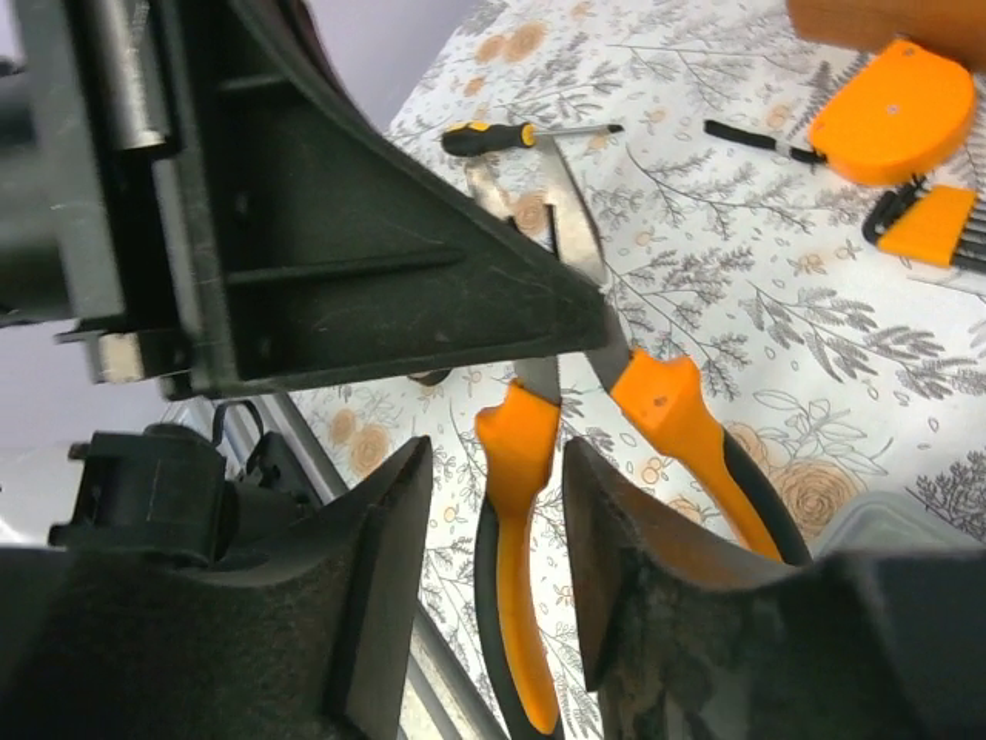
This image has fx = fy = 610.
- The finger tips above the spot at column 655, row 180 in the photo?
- no
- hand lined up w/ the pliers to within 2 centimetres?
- no
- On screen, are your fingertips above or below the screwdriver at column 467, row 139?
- below
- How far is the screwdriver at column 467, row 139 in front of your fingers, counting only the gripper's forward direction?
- 35 centimetres
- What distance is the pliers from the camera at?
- 13 centimetres
